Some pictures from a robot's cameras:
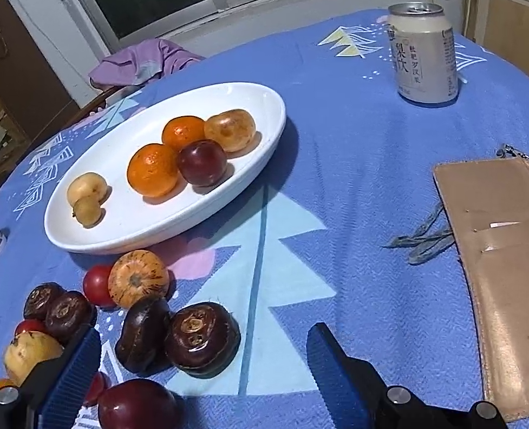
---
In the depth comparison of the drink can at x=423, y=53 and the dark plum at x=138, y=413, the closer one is the dark plum.
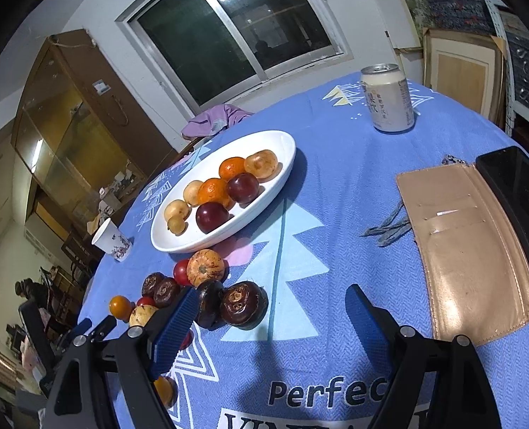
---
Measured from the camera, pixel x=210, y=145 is 57.8 cm away.
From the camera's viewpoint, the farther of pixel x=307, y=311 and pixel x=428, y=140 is pixel x=428, y=140.
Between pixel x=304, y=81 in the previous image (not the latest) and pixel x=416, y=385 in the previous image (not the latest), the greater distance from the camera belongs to pixel x=304, y=81 in the previous image (not the latest).
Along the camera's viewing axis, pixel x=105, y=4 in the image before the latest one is 120.2 cm out.
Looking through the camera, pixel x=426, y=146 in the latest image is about 19.6 cm away.
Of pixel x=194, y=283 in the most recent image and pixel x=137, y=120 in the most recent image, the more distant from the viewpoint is pixel x=137, y=120 in the most recent image.
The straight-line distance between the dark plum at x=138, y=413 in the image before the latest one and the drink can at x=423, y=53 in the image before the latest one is 32.6 cm.
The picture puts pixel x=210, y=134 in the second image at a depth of 113.4 cm.
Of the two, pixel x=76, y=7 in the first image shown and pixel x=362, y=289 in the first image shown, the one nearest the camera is pixel x=362, y=289 in the first image shown.
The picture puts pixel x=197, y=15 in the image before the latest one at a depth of 127.8 cm.
